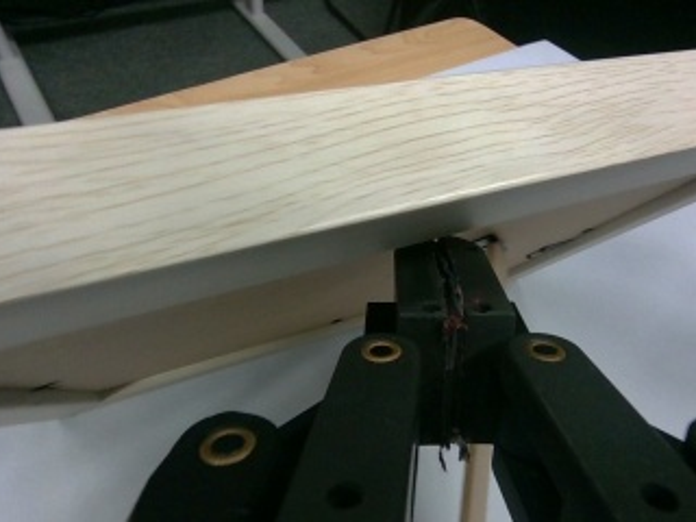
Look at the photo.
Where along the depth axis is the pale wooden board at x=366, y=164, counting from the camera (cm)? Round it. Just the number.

10

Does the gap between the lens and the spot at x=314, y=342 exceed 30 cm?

no

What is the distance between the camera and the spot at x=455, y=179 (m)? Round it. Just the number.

0.10

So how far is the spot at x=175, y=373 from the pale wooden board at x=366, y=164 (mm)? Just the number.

177

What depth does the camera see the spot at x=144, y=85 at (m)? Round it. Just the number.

1.42

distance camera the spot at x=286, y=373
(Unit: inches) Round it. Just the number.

9

